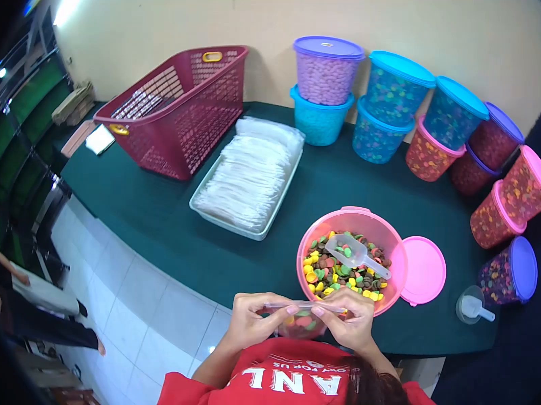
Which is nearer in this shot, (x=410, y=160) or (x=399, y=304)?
(x=399, y=304)

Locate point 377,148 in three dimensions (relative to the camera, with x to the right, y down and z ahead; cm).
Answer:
(35.7, -18.1, 61.1)

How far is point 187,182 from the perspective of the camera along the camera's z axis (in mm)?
677

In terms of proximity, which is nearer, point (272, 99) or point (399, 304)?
point (399, 304)

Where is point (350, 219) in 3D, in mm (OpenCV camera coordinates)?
(186, 42, 460)

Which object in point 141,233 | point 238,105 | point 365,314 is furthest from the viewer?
point 238,105

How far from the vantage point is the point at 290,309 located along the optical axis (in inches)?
9.13

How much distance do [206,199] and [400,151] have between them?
73.6 cm

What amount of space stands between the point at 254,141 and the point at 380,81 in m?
0.41

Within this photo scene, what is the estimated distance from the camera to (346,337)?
209 mm

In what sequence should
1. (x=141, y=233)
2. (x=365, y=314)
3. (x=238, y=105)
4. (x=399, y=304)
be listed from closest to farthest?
(x=365, y=314) < (x=399, y=304) < (x=141, y=233) < (x=238, y=105)

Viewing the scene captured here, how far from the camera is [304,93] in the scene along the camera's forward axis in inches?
22.57

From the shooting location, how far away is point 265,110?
0.85m

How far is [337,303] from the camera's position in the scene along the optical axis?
225 mm

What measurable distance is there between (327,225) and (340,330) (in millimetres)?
270

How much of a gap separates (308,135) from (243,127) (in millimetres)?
241

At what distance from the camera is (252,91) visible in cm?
85.0

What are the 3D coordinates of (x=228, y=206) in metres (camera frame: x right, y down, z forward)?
(-0.103, 0.010, 0.497)

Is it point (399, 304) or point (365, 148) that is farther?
point (365, 148)

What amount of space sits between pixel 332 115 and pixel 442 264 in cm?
58.7

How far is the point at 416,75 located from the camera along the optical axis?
1.249ft

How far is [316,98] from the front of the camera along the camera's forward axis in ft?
1.85

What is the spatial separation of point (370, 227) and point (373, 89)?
0.40 metres
